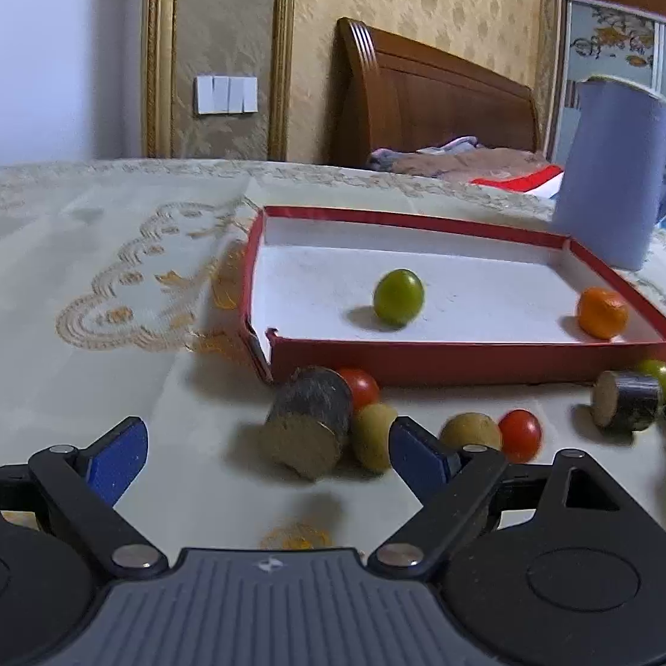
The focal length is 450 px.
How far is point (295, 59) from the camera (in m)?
1.094
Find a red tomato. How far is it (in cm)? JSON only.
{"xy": [521, 432], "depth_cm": 17.6}
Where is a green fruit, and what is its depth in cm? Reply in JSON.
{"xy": [398, 296], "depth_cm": 26.9}
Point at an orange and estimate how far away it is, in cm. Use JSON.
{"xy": [602, 310], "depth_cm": 26.8}
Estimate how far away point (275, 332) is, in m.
0.205
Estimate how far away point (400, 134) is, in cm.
131.7
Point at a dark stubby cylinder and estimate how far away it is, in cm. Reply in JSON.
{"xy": [304, 435], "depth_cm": 16.9}
